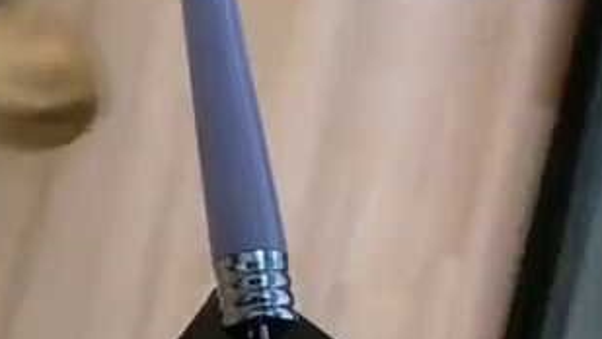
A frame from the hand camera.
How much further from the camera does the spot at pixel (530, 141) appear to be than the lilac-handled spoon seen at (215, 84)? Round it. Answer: 8 in
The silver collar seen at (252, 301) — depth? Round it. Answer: 3 in
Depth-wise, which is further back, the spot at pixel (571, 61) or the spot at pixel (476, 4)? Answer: the spot at pixel (571, 61)
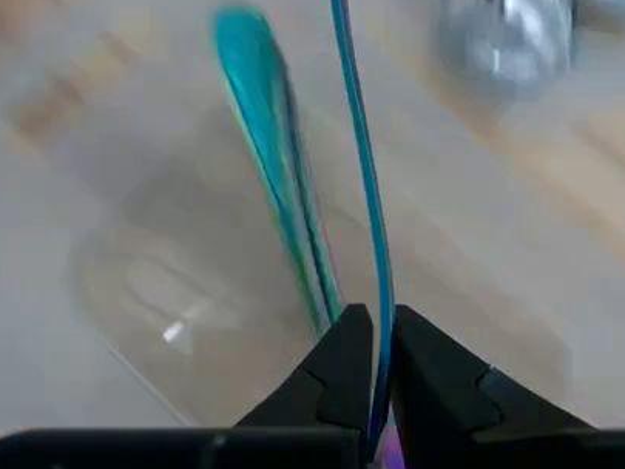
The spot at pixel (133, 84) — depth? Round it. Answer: 8 in
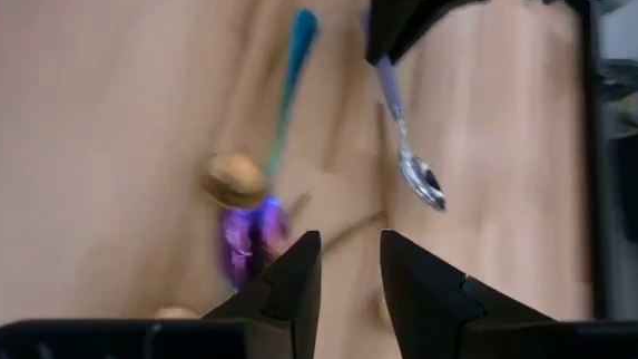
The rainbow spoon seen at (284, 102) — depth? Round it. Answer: 10 in
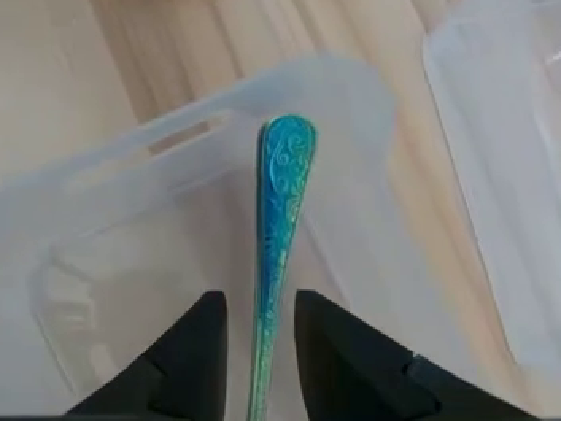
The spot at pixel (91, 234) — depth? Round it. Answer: 8 in
